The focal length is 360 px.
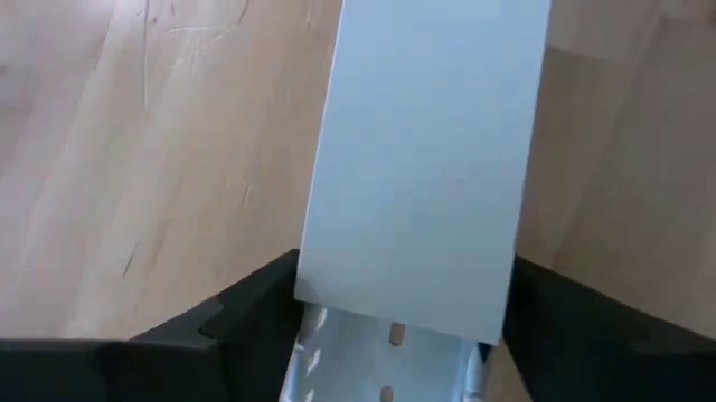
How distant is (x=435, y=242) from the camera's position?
0.083 metres

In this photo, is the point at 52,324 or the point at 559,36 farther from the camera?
the point at 52,324

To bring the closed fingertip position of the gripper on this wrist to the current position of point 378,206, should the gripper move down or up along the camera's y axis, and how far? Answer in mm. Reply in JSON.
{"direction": "up", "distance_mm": 19}

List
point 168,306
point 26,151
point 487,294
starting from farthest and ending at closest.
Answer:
point 26,151 > point 168,306 > point 487,294

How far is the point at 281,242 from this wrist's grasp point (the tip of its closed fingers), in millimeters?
53

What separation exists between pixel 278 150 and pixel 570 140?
0.106 metres

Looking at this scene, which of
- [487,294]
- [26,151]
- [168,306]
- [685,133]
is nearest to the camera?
[487,294]

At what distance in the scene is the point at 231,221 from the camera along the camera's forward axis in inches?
5.79

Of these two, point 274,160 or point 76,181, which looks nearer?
point 274,160

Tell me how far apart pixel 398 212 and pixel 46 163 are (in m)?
0.180

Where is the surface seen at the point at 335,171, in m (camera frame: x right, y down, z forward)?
(-0.006, -0.008, 0.088)

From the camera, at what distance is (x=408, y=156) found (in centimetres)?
8.5

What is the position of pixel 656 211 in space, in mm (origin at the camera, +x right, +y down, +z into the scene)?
(95, 2, 115)

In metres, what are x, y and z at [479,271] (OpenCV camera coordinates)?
(0.026, 0.015, 0.081)

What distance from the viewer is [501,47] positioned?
8.3 centimetres

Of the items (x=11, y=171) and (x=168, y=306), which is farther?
(x=11, y=171)

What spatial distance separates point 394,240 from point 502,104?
1.58 inches

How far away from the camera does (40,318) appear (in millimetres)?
165

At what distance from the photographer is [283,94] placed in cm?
14.5

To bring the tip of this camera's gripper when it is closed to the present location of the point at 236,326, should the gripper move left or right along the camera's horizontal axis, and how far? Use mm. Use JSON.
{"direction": "left", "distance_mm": 31}

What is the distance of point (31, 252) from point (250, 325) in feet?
0.556

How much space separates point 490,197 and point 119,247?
0.515ft

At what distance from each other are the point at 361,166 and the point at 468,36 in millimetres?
39

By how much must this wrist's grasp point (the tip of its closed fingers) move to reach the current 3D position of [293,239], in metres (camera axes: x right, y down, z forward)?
(-0.036, -0.005, 0.031)

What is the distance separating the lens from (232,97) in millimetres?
150

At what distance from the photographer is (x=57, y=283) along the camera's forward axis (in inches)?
6.47

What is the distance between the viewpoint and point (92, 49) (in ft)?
0.550
